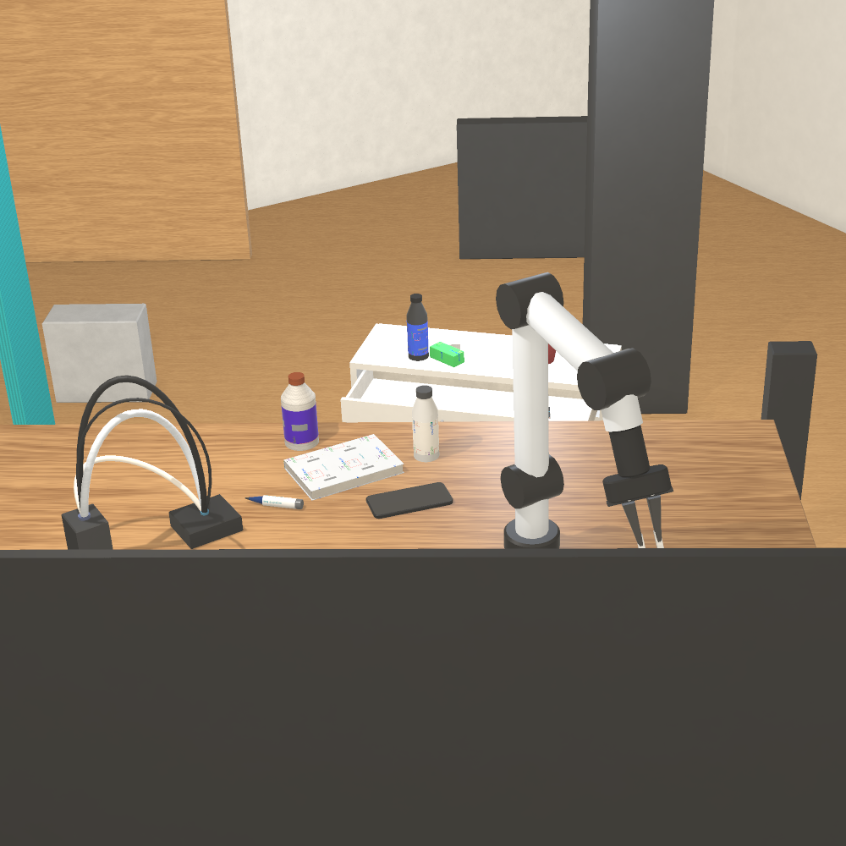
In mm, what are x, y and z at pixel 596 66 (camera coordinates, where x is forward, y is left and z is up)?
(3857, -460, 948)

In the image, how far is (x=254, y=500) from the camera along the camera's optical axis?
2.589 m

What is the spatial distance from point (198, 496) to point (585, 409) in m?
1.393

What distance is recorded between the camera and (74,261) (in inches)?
216.41

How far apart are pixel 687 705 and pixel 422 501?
0.660 metres

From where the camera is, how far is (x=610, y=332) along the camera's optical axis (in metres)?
4.215

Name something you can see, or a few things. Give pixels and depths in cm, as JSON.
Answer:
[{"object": "book", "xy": [343, 466], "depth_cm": 266.0}]

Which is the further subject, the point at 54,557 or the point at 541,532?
the point at 541,532

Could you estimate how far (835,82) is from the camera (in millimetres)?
5327

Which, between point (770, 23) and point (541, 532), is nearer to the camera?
point (541, 532)

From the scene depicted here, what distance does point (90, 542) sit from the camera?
237.1 cm

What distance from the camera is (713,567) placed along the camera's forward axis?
1.985 meters

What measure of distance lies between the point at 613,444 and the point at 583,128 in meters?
3.244

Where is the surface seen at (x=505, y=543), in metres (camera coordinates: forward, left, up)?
(2.431, -0.138, -0.202)

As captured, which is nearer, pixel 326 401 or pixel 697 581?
pixel 697 581

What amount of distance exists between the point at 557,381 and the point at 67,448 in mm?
1314

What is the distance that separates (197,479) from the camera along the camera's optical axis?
2.504 metres

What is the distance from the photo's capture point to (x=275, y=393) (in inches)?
178.60
